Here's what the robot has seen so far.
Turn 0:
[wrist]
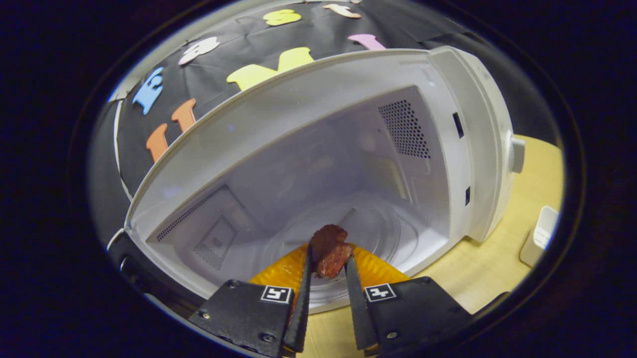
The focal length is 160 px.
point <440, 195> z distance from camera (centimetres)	12.0
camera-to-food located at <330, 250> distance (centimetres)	10.8
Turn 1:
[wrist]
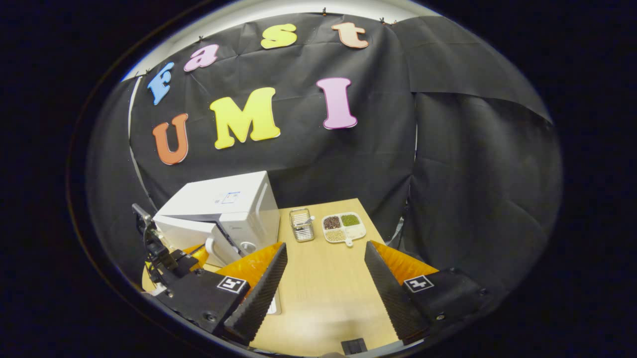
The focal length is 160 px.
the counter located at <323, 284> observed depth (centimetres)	39.7
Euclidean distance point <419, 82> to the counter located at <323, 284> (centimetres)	108.5
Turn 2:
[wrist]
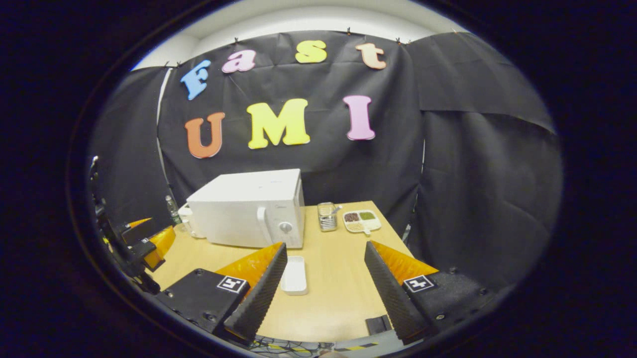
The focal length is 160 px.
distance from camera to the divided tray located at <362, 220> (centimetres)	73.3
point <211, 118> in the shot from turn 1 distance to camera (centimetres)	61.6
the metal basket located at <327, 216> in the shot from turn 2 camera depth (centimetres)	67.0
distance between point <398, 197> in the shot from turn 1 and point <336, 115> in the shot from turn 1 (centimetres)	70.9
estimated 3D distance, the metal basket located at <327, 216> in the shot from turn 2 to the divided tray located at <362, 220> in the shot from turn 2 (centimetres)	18.9
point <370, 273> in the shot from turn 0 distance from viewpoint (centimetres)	8.1
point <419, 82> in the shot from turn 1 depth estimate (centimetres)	53.2
